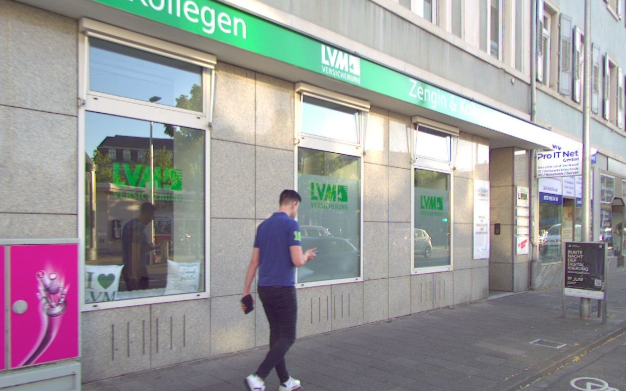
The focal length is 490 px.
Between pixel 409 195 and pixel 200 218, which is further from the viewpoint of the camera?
pixel 409 195

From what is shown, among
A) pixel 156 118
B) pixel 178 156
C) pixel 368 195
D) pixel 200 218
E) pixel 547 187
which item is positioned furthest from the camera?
pixel 547 187

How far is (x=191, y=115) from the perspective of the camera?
534 cm

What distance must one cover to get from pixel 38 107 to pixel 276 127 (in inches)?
111

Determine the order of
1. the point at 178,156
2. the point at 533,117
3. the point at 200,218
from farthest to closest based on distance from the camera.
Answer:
1. the point at 533,117
2. the point at 178,156
3. the point at 200,218

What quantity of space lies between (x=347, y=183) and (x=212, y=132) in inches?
98.8

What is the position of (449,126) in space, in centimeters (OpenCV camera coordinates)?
(245, -119, 927)

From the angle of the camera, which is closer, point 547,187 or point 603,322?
point 603,322

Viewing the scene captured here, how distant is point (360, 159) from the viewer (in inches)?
296

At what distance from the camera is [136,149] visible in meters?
11.2

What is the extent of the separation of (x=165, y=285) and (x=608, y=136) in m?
16.6

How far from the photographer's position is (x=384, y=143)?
25.9 ft

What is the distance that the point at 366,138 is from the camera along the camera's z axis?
7.46 metres

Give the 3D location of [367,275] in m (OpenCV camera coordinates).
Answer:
(0.81, 1.17, 7.48)

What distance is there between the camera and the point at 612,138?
17477 millimetres

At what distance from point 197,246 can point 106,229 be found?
13.3 meters

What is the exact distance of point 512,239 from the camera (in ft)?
38.2

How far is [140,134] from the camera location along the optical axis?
953 centimetres

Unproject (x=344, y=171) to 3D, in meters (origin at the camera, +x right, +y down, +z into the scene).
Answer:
(0.48, -0.36, 7.78)

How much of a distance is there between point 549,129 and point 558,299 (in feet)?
15.0

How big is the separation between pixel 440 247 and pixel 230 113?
211 inches

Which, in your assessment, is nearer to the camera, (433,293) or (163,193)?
(163,193)

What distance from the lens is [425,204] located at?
8807mm
